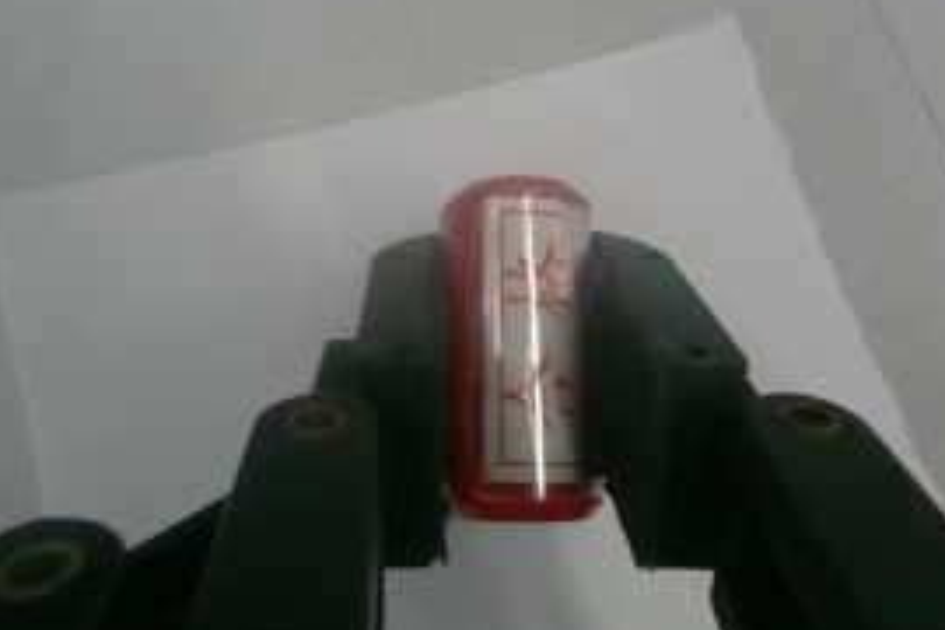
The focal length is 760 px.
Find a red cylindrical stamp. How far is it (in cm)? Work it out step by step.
Location: (516, 232)
Edges: (514, 176), (523, 519)
Apparent size = √((523 - 514)² + (519 - 176)²) = 343 px
Physical size ≈ 4.2 cm
Distance from the camera = focal length · physical size / apparent size = 760 · 4.2 / 343 = 9.3 cm
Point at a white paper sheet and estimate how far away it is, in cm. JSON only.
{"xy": [183, 267], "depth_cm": 13.5}
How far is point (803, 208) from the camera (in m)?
0.141
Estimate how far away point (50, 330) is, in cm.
13.1
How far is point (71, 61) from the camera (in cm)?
14.5
